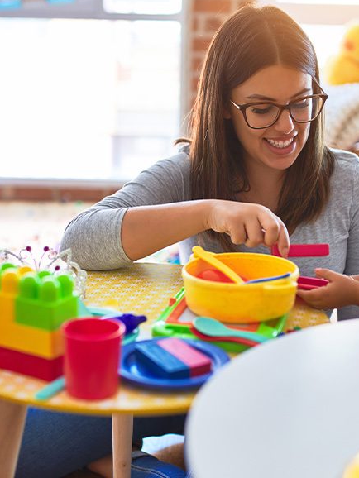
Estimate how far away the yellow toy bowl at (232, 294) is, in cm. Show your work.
Opposite edges: (182, 278), (297, 290)
Actual size ≈ 13.6 cm
Size in the image = √((297 - 182)² + (290 - 278)²) = 116 px
Focal length ≈ 700 px
Depth = focal length × actual size / size in the image = 700 × 13.6 / 116 = 82.1 cm
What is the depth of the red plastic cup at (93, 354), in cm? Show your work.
Opposite edges: (93, 317), (93, 401)
Actual size ≈ 7.6 cm
Size in the image = 401 - 317 = 84 px
Depth = focal length × actual size / size in the image = 700 × 7.6 / 84 = 63.3 cm
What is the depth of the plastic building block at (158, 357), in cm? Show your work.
Opposite edges: (139, 342), (187, 378)
Actual size ≈ 5.8 cm
Size in the image = √((187 - 139)² + (378 - 342)²) = 60 px
Depth = focal length × actual size / size in the image = 700 × 5.8 / 60 = 67.7 cm
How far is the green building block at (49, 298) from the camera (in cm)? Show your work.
Opposite edges: (14, 302), (78, 302)
Actual size ≈ 6.2 cm
Size in the image = 78 - 14 = 64 px
Depth = focal length × actual size / size in the image = 700 × 6.2 / 64 = 67.8 cm
